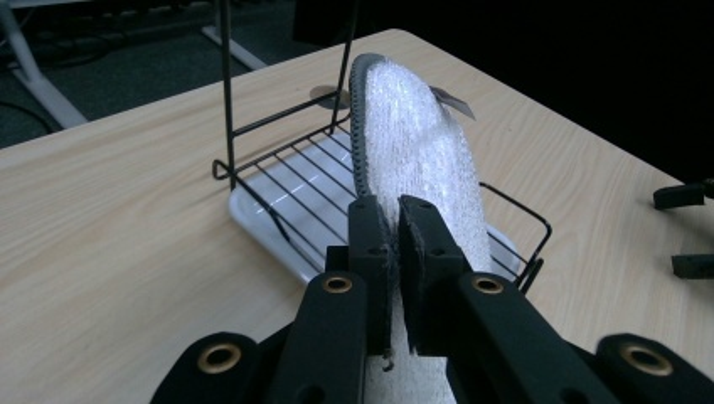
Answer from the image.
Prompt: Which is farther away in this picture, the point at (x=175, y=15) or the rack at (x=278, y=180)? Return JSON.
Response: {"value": "point at (x=175, y=15)"}

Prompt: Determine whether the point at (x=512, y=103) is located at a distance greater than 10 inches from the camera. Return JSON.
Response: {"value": true}

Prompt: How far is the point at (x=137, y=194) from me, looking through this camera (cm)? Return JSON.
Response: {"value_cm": 26.5}

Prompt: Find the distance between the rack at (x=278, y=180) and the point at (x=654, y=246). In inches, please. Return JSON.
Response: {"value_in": 14.3}

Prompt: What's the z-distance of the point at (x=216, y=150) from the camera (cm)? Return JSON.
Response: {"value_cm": 31.2}

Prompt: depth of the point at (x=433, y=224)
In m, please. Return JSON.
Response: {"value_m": 0.090}

